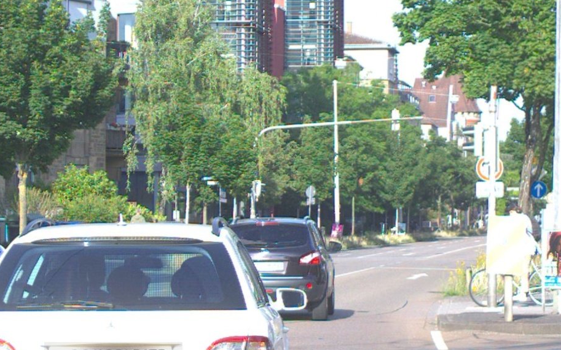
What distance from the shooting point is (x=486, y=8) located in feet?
191

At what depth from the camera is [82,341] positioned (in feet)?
33.3

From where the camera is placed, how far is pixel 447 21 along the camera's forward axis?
184 ft

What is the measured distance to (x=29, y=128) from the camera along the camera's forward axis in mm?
50132

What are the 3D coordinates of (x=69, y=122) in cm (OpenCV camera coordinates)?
(-513, -128, 5108)

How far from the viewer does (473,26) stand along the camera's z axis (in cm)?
5547

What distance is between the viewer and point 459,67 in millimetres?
56644

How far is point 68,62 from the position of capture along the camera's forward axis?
5088 centimetres

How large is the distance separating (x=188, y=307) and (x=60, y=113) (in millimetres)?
39807

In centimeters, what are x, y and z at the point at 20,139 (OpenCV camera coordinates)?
(-664, -89, 5364)

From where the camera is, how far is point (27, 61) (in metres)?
49.7

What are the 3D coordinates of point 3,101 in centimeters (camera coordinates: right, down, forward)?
(-661, -176, 5013)

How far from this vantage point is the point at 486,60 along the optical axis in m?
55.2
